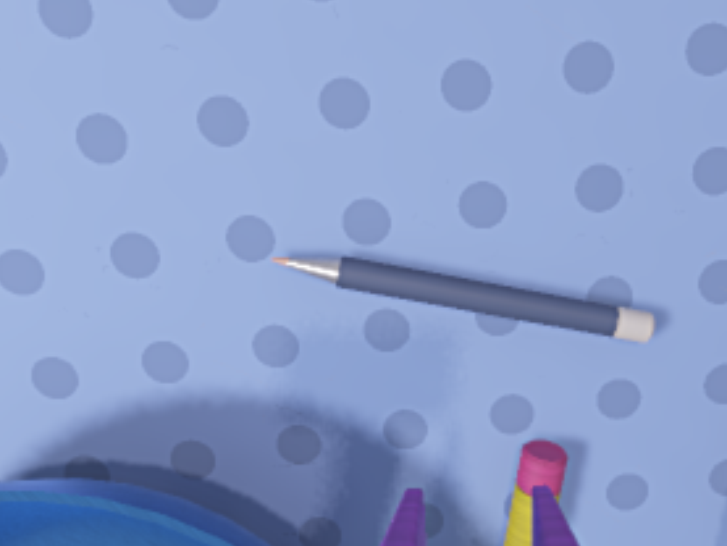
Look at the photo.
### Tell me the distance from the viewpoint to the spot at x=591, y=177.
20.4 cm

### How far is the pen near x=476, y=295 from where the picture was taken?
20.9 cm

### I want to know how far the spot at x=263, y=203 is from the pen near x=476, y=295.
6.8 cm

### how far away is the spot at x=263, y=203 from the camera in this shot
21.8 cm

### Depth of the spot at x=90, y=153 from the viewer?
21.9 cm

